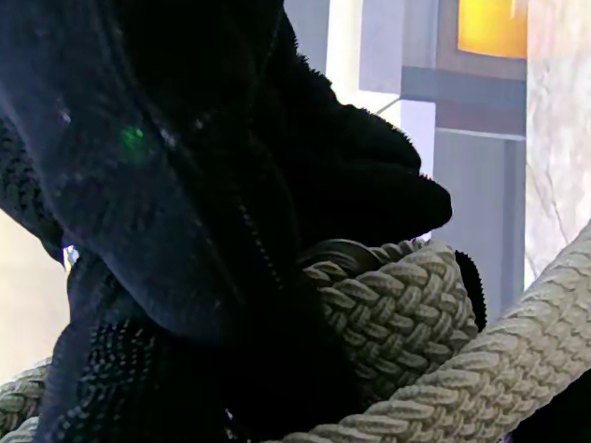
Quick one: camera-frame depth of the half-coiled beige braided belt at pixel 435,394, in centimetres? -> 7.4
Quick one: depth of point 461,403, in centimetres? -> 7.4
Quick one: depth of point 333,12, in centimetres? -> 47.2
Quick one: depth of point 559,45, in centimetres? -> 39.8
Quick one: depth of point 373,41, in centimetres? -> 46.9
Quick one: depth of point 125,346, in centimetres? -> 6.9
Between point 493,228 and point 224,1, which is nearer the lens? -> point 224,1
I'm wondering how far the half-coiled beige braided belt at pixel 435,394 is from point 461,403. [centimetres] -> 0.5
